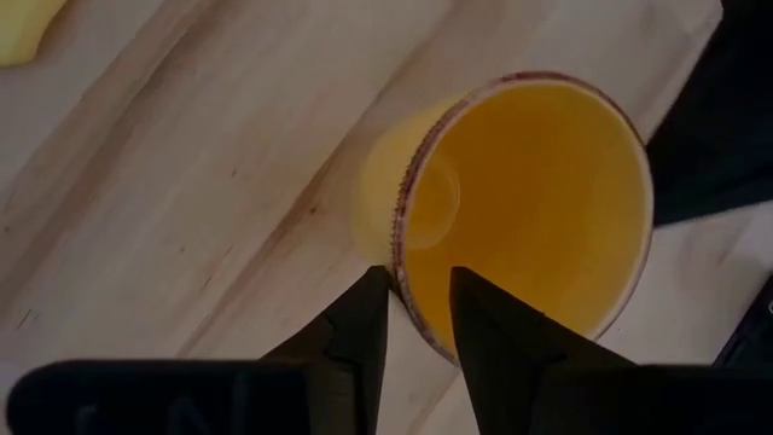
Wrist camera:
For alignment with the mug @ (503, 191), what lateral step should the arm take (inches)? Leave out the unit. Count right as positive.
1.3

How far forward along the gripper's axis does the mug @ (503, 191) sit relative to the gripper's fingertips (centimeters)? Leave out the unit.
4.9

